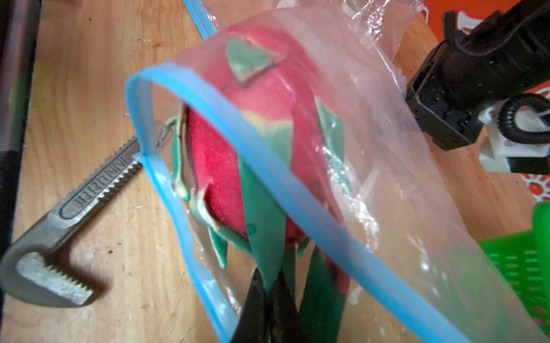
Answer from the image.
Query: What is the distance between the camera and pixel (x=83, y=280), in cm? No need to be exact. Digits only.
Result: 12
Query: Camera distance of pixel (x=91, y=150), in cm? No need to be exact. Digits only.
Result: 14
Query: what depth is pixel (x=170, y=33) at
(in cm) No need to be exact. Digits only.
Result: 21
